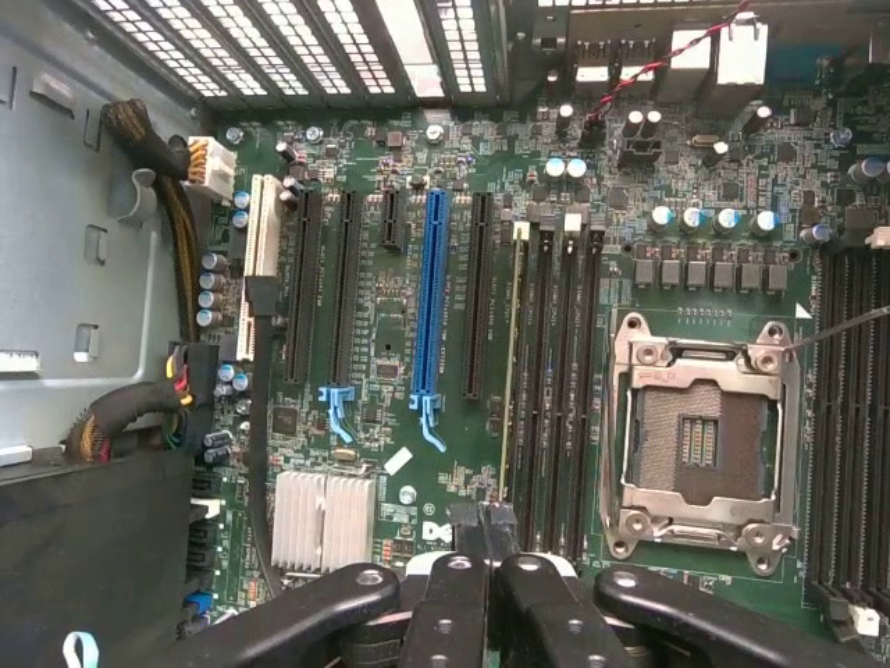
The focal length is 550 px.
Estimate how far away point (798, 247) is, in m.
0.224
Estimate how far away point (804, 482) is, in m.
0.219
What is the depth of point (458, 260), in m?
0.247
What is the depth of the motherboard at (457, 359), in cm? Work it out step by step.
True span: about 27.8 cm
Endpoints: (221, 359), (871, 359)
Span in pixels = 871 - 221 = 650 px
Distance = focal length * true span / span in pixels = 550 * 27.8 / 650 = 23.5 cm
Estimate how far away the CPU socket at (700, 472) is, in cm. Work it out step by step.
True span: about 8.3 cm
Endpoints: (696, 545), (709, 342)
Span in pixels = sqrt((709 - 696)^2 + (545 - 342)^2) = 203 px
Distance = focal length * true span / span in pixels = 550 * 8.3 / 203 = 22.5 cm
